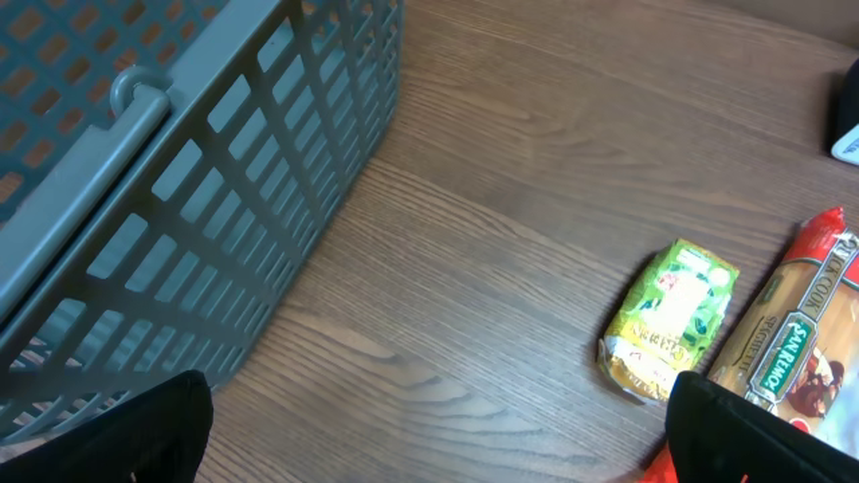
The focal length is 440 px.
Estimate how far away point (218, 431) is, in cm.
35.7
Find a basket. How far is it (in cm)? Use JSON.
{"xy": [165, 226], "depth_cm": 18.9}
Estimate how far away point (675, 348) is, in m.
0.342
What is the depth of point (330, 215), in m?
0.395
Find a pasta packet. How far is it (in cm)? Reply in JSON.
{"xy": [658, 340], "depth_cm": 34.5}
